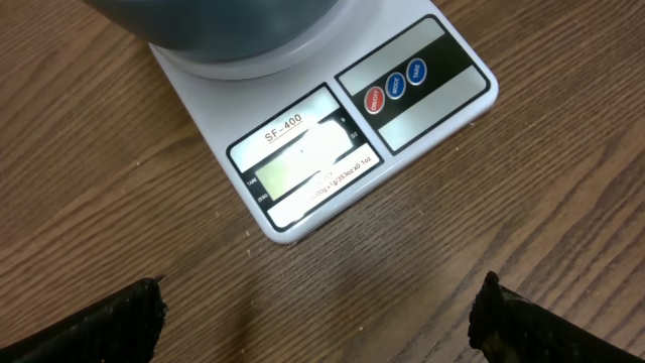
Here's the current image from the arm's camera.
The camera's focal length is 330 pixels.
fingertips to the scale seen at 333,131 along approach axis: 4.0 inches
